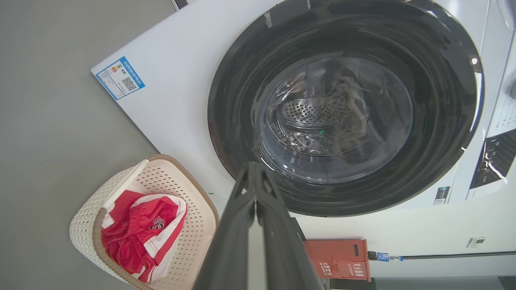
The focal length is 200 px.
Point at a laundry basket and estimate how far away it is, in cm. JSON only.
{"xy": [158, 174], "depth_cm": 50.0}
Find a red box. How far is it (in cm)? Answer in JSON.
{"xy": [339, 259], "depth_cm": 180.8}
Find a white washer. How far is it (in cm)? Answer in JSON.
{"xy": [169, 61], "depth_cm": 39.7}
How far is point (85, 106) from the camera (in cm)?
44.8
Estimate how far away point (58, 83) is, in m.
0.405
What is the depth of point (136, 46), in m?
0.390
